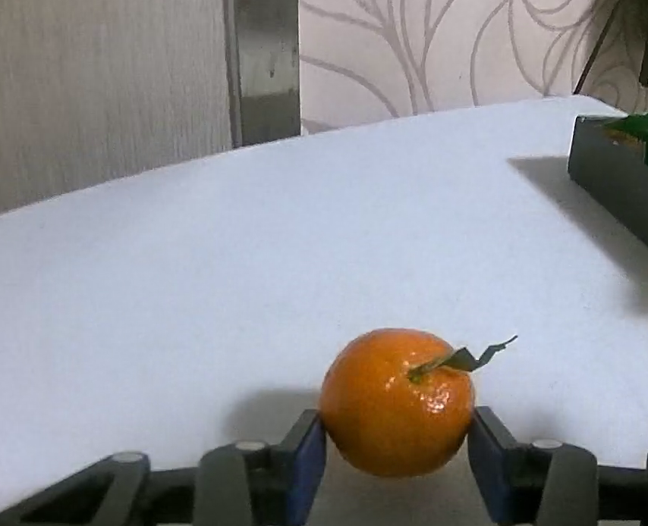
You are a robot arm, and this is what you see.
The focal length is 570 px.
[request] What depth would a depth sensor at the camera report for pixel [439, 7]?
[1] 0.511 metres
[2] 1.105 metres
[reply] 1
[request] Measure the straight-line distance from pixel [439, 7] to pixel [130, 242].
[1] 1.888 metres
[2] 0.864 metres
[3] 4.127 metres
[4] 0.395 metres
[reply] 4
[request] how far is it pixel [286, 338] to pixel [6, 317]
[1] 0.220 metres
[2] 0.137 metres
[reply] 2
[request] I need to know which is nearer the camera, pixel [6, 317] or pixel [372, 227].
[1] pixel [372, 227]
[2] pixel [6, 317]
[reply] 2
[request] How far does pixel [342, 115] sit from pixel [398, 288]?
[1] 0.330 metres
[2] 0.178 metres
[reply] 1
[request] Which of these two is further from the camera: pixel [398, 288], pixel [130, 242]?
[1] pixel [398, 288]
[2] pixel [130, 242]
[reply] 2
